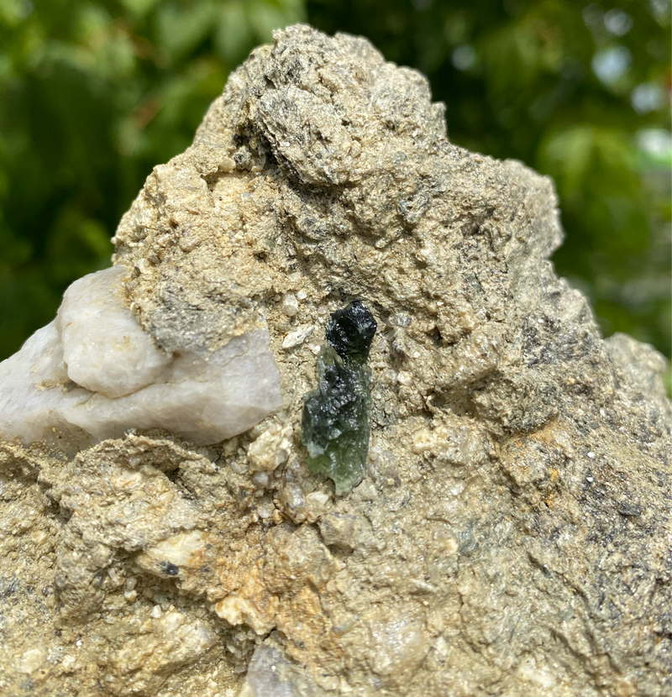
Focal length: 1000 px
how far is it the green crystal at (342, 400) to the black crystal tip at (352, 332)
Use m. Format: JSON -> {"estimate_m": 0.009}
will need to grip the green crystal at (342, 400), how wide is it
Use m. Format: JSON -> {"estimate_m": 0.008}
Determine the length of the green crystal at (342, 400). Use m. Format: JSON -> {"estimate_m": 0.023}
